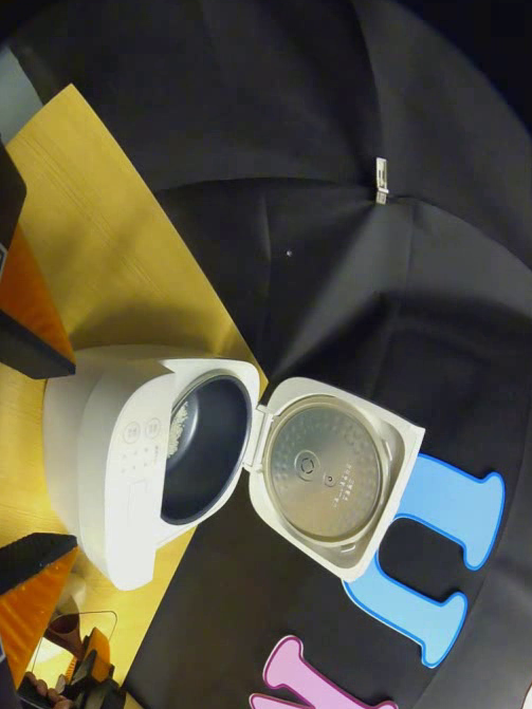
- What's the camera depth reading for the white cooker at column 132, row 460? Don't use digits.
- Twenty-three centimetres
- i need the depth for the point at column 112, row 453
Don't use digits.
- Twenty-one centimetres
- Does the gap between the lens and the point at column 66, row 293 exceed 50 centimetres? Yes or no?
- No
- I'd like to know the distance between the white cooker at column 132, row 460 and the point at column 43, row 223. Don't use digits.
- Twenty-seven centimetres
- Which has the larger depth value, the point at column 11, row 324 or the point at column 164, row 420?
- The point at column 164, row 420
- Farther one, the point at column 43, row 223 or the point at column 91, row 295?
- The point at column 91, row 295
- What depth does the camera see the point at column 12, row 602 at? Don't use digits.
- Five centimetres
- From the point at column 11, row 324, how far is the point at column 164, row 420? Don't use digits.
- Eighteen centimetres
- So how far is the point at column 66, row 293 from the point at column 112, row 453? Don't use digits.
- Twenty-one centimetres
